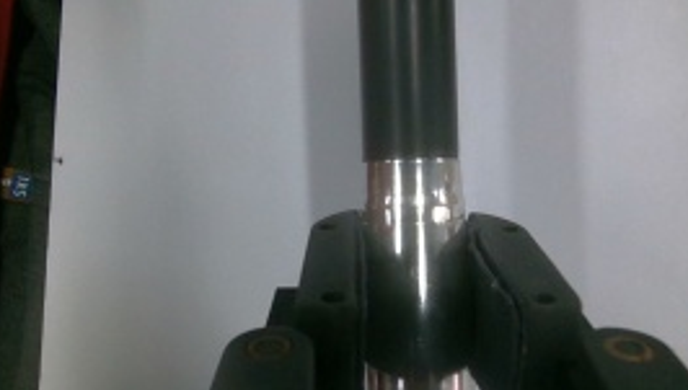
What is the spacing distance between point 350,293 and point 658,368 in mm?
38

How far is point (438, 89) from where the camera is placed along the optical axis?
0.083 m

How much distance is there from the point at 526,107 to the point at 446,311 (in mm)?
91

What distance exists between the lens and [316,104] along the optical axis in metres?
0.162

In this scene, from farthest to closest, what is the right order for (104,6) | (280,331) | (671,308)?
(104,6) → (671,308) → (280,331)

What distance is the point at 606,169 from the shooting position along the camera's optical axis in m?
0.154

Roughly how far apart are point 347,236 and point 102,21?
0.397 feet

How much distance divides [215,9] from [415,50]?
0.102m

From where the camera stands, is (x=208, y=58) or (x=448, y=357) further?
(x=208, y=58)

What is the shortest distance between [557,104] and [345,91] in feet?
0.196

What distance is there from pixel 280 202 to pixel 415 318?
82 mm

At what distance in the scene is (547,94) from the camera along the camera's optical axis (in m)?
0.157

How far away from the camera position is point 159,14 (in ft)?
0.552

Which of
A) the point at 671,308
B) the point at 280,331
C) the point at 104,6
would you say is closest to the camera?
the point at 280,331

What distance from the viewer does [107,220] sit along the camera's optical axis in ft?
0.537

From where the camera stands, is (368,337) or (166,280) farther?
(166,280)

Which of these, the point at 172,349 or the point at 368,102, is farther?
the point at 172,349

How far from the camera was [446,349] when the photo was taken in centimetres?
8.5

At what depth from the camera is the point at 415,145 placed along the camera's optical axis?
8.3 cm

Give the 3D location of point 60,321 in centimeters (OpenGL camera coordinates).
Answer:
(-8.1, -3.7, -16.2)

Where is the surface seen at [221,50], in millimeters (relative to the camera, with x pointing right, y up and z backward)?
(-35, 42, -166)

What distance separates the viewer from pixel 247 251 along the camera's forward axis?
16.0cm

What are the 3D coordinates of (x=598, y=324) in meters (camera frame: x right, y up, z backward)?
(0.070, -0.036, -0.150)
